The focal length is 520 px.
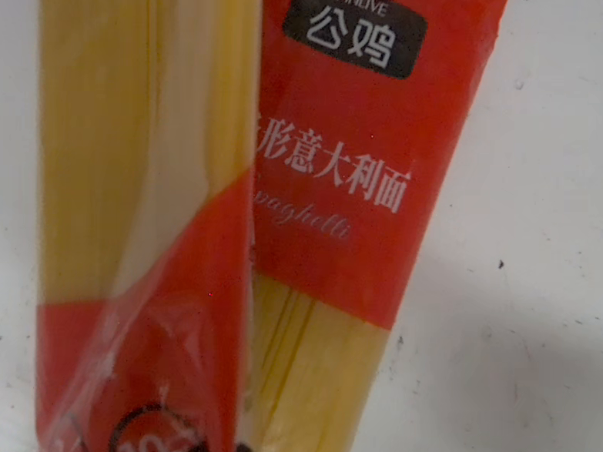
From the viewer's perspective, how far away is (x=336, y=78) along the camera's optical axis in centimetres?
15.5

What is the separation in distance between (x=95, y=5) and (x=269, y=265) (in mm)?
82

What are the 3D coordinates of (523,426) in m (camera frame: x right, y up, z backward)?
(0.071, -0.061, -0.194)

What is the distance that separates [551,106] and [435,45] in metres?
0.06

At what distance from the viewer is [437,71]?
0.521 feet

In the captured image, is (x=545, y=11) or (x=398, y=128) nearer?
(x=398, y=128)

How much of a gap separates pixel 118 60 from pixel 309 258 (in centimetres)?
7.3

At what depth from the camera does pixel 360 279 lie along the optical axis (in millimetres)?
155

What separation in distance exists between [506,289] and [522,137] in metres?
0.05

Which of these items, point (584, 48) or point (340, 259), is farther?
point (584, 48)

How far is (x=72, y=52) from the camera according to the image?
0.13 meters

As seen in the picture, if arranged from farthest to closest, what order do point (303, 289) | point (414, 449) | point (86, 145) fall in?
point (414, 449) > point (303, 289) > point (86, 145)

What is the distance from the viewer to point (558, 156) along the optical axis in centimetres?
19.5

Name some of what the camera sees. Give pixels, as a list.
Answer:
- raised red-and-clear spaghetti pack (142, 81)

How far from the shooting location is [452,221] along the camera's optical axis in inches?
7.44

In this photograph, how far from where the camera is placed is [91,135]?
0.13 m

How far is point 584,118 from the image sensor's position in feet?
0.65

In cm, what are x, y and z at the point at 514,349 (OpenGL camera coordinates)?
(6.9, -3.7, -19.3)
